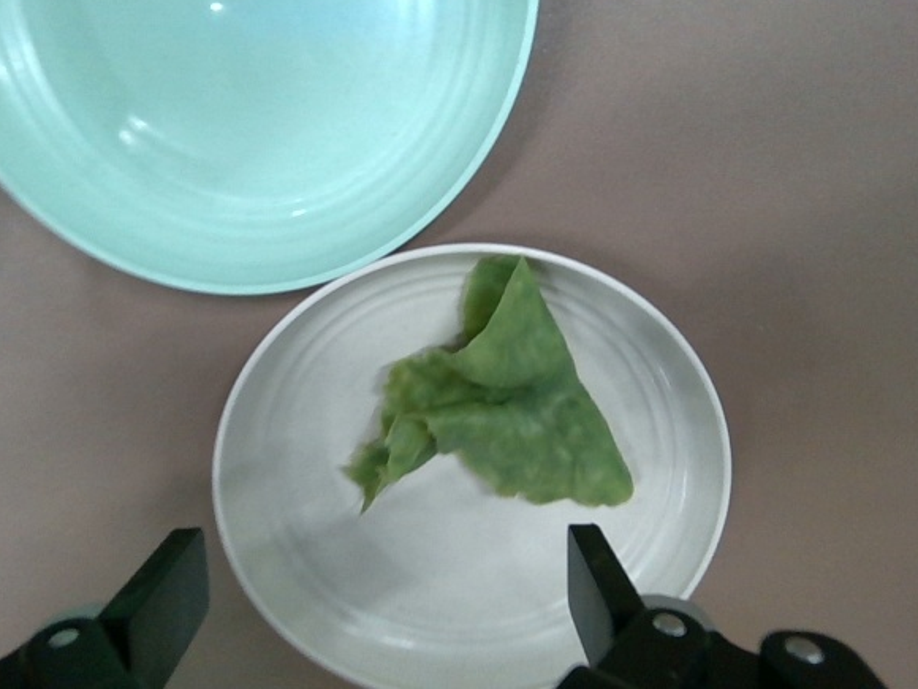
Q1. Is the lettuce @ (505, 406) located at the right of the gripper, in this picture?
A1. yes

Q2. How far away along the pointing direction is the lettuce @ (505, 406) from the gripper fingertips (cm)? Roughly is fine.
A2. about 6 cm

